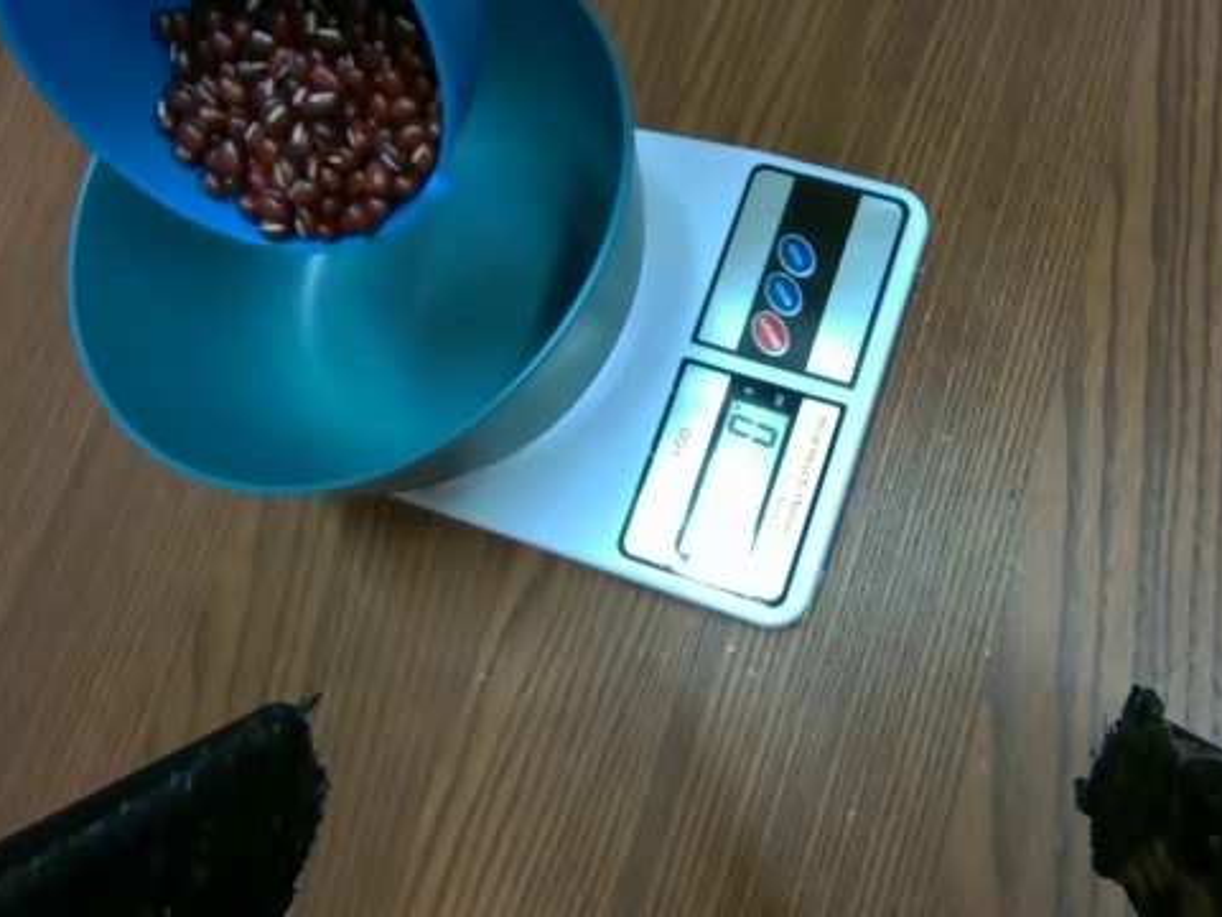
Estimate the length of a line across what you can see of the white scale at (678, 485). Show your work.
True size: about 15.1 cm
Edge pixels: (601, 569), (741, 149)
Apparent size = sqrt((741 - 601)^2 + (569 - 149)^2) = 443 px
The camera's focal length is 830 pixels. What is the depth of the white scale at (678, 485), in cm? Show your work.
Distance from the camera = focal length * true size / apparent size = 830 * 15.1 / 443 = 28.3 cm
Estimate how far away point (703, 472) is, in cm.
26.4
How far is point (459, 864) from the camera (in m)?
0.270
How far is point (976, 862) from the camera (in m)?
0.239
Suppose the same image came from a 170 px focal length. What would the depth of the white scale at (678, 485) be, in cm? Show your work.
Distance from the camera = focal length * true size / apparent size = 170 * 15.1 / 443 = 5.8 cm
